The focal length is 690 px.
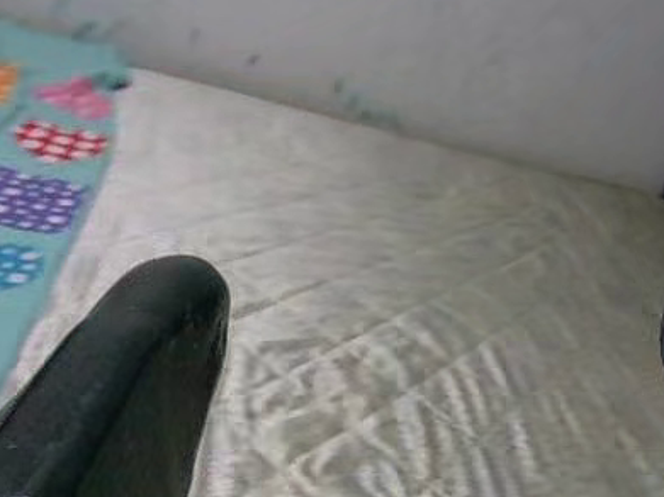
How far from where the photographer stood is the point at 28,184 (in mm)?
875

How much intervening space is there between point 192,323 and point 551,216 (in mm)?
1280

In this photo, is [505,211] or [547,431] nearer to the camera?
[547,431]

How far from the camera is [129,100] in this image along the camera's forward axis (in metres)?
1.183

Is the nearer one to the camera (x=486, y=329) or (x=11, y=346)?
(x=11, y=346)

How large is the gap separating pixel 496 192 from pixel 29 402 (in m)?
1.301

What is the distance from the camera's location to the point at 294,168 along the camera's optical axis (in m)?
1.141

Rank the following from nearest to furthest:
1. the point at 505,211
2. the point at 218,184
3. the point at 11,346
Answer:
the point at 11,346
the point at 218,184
the point at 505,211

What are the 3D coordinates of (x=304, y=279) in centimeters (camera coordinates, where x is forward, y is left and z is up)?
(85.9, 3.2, -3.9)

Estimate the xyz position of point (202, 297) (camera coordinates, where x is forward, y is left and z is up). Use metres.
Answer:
(0.089, 0.016, -0.006)

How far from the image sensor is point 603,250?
4.000 feet

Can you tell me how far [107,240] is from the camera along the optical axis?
0.819 m

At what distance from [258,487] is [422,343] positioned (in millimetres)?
301

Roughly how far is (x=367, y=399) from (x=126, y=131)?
0.616m

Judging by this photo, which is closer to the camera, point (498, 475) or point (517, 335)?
point (498, 475)

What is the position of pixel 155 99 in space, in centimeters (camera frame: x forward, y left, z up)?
(122.3, 30.0, 25.5)

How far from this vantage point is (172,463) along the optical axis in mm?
82

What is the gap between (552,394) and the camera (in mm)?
785

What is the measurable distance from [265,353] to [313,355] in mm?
51

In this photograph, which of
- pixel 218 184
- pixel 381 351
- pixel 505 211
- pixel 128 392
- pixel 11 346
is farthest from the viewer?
pixel 505 211

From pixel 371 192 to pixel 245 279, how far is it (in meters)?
0.385

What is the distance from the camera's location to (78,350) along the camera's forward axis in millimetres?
75

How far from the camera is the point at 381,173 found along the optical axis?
4.052ft
